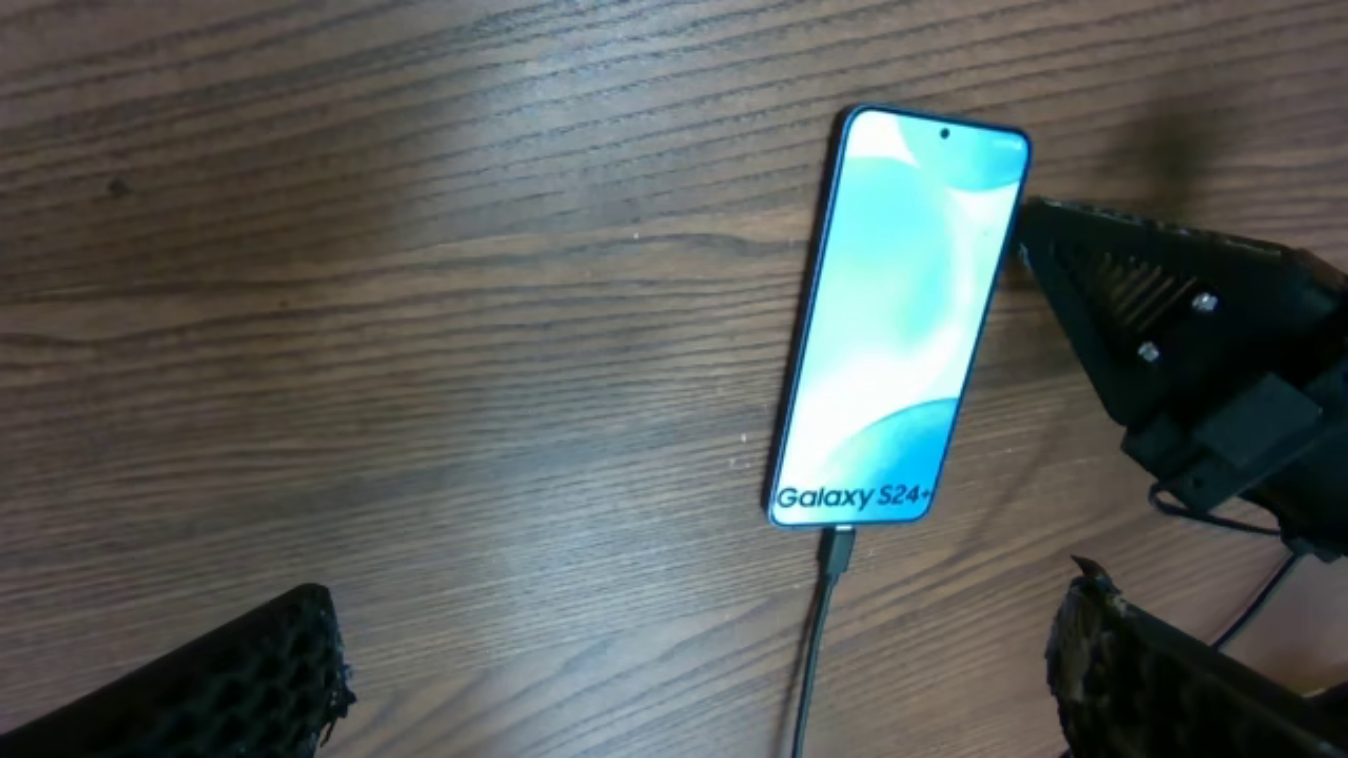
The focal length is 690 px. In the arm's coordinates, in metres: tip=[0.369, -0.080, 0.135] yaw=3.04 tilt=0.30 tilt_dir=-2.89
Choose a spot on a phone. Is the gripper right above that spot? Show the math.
Phone: pixel (919, 203)
Going straight down, the gripper lands at: (549, 335)
Error right in the image ≈ 0.127 m
Error up in the image ≈ 0.042 m
Image right, in the arm's axes = (cos(yaw), sin(yaw)) = (cos(3.04), sin(3.04)) = (-0.995, 0.101)
Image up, in the arm's axes = (-sin(yaw), cos(yaw)) = (-0.101, -0.995)
Move = error right × image right + error up × image up = 0.127 × (-0.995, 0.101) + 0.042 × (-0.101, -0.995) = (-0.131, -0.029) m
New position = tip + move = (0.369, -0.080) + (-0.131, -0.029) = (0.238, -0.109) m
Length of the move = √((-0.131)² + (-0.029)²) = 0.134 m
Lined up (within 0.02 m)? 0.134 ≥ 0.02, so no
